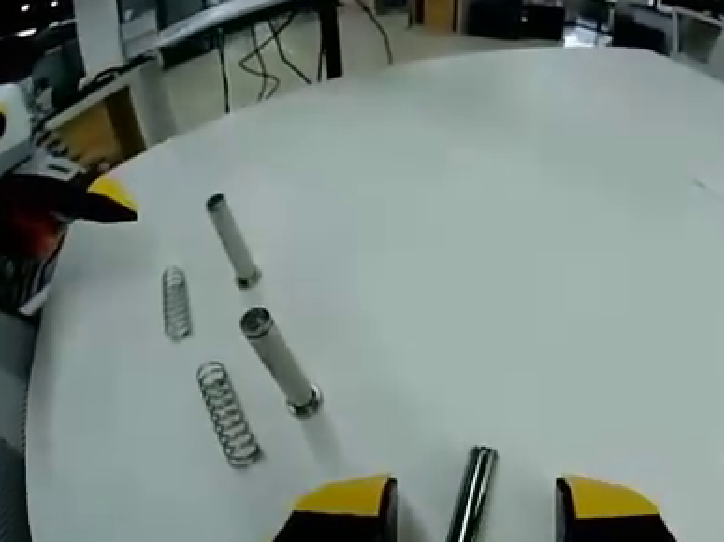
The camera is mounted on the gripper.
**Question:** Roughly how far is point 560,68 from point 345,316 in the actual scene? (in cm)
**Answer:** approximately 56.3 cm

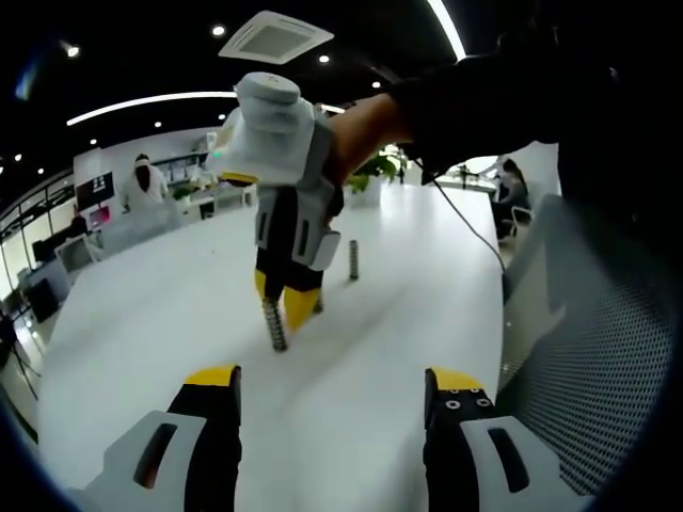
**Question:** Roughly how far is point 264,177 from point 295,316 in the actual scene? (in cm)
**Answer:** approximately 11.7 cm

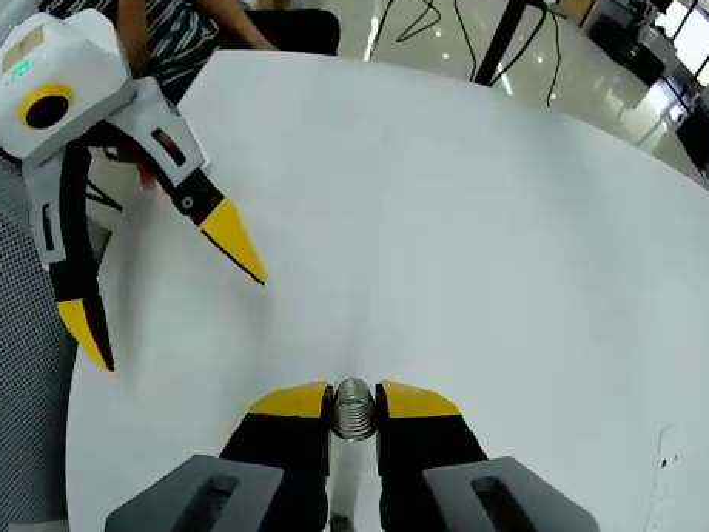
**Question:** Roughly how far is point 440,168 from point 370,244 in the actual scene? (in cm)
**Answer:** approximately 11.0 cm

